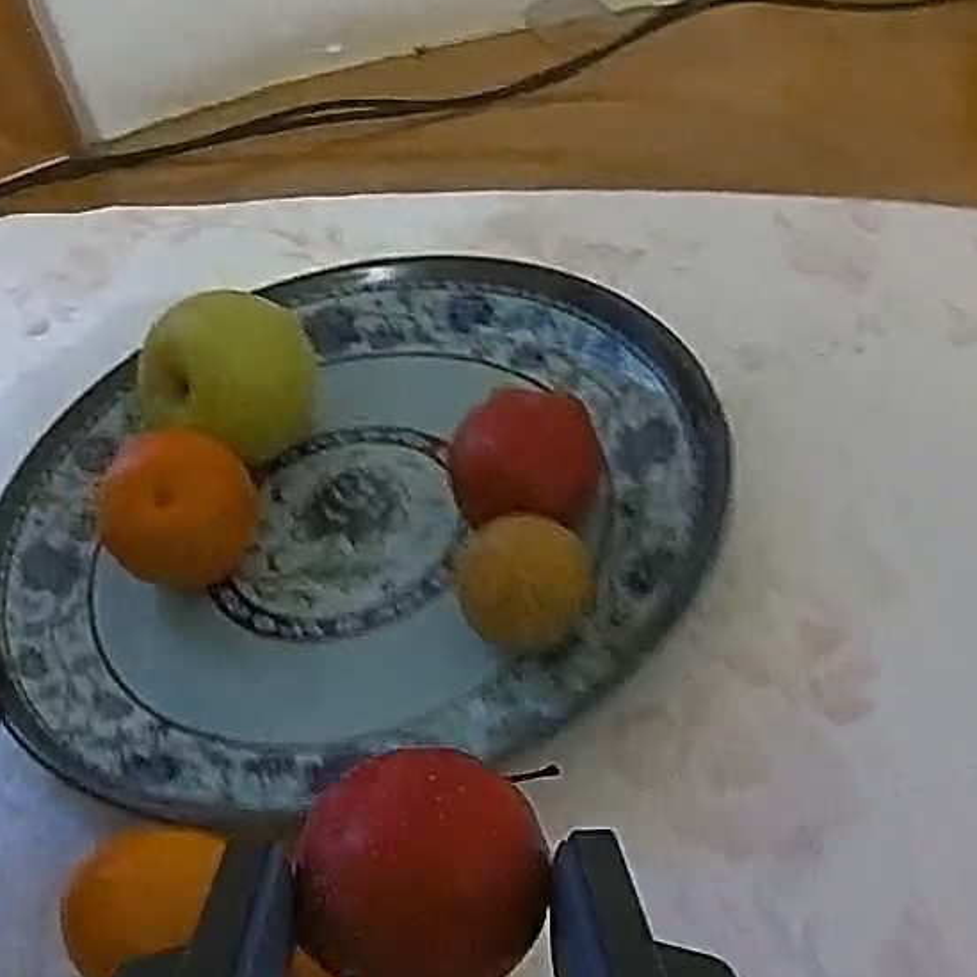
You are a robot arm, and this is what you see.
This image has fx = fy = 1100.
Is the horizontal gap from the green apple seen at <223, 363> to the left edge bigger than half the image width?
[1] no [2] yes
[1] no
If a strip of tape covers one side edge of the picture far enough to hide the orange seen at <173, 492> but not the red apple seen at <420, 862>, which edge is it on: right or left?
[1] right [2] left
[2] left
If image x increased to the left instead, would the x of the red apple seen at <420, 862> minus the x of the green apple seen at <223, 363> be positive or negative?
[1] positive [2] negative
[2] negative
